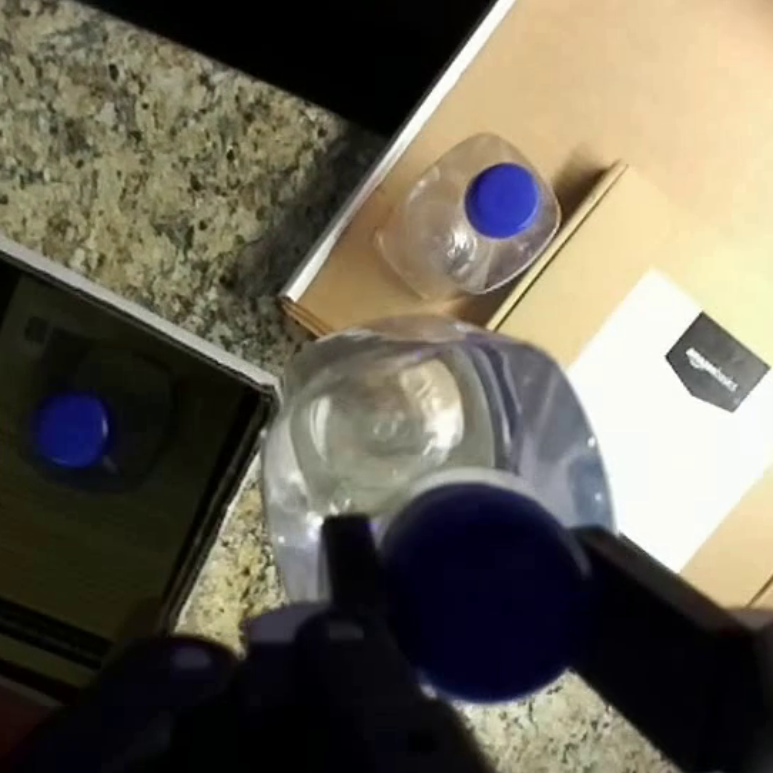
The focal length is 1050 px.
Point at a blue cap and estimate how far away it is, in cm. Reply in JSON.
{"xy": [502, 201], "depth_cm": 43.5}
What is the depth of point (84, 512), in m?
0.59
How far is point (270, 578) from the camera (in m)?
0.65
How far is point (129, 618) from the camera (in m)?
0.60
